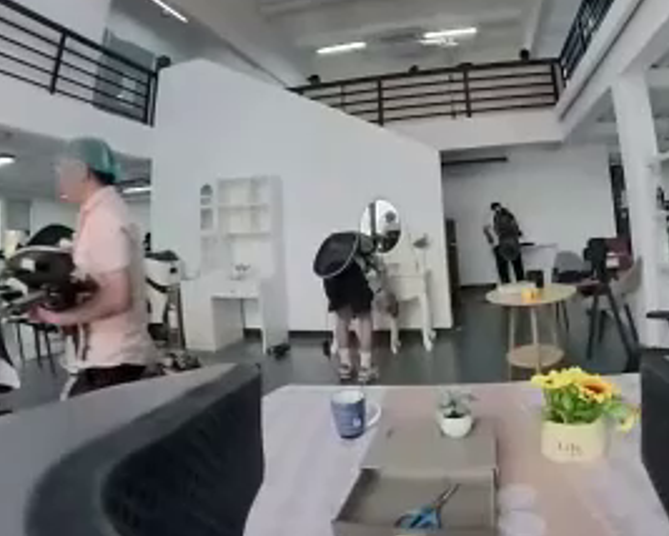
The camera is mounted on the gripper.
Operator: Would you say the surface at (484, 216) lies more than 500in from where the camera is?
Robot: No.
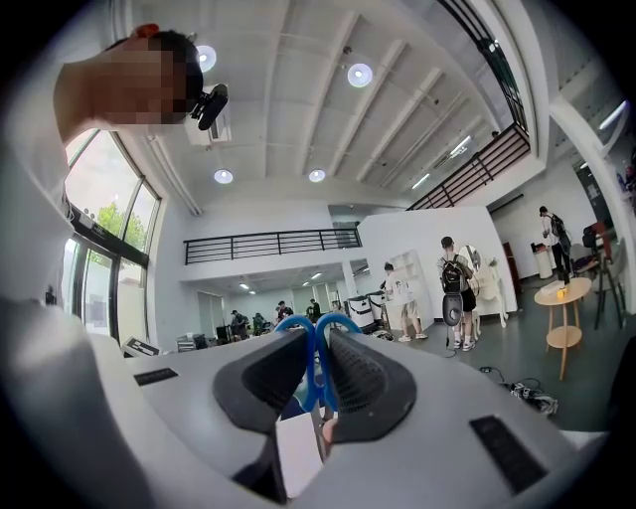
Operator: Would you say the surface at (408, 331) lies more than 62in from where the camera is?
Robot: Yes.
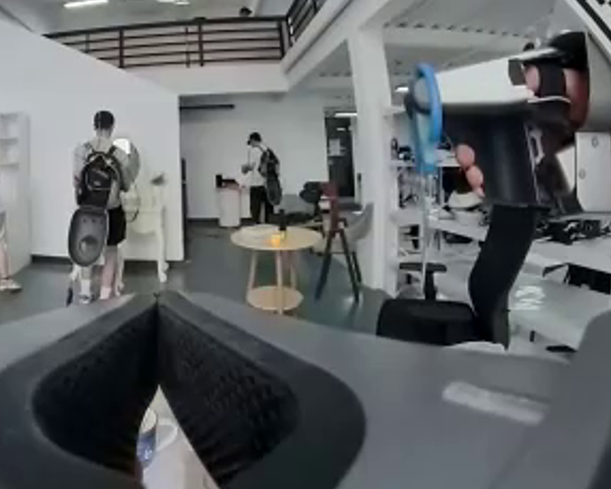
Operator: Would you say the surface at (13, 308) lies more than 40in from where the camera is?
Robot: Yes.
